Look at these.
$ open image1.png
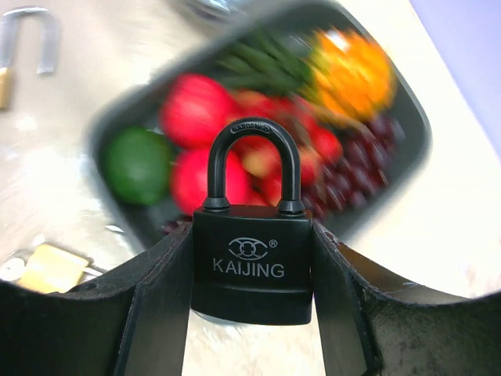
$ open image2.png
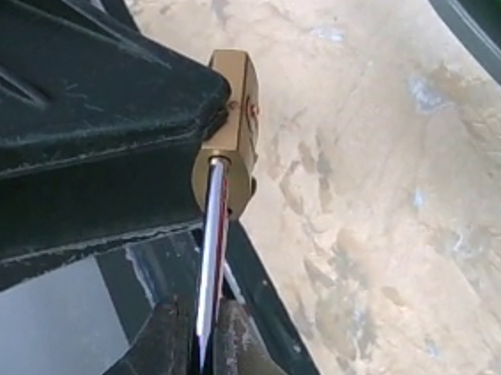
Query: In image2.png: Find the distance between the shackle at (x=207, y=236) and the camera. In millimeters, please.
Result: It's 131 mm away.
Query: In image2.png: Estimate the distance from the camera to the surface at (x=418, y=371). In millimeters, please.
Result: The surface at (x=418, y=371) sits about 329 mm away.
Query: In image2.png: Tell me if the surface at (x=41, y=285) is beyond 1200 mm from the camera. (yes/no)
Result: No.
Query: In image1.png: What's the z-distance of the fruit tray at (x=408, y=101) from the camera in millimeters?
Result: Estimated at 367 mm.
